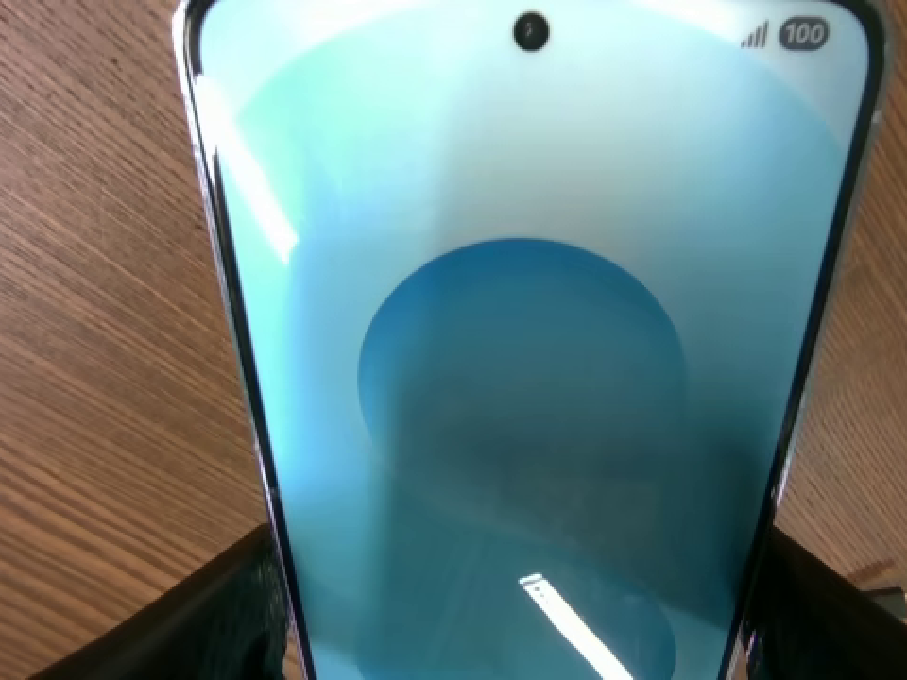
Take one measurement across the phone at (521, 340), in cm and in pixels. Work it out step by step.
Physical span ≈ 6.9 cm
Edges: (235, 340), (813, 340)
Apparent span = 813 - 235 = 578 px
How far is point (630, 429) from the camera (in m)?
0.078
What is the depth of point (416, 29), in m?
0.061
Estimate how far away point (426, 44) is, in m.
0.061
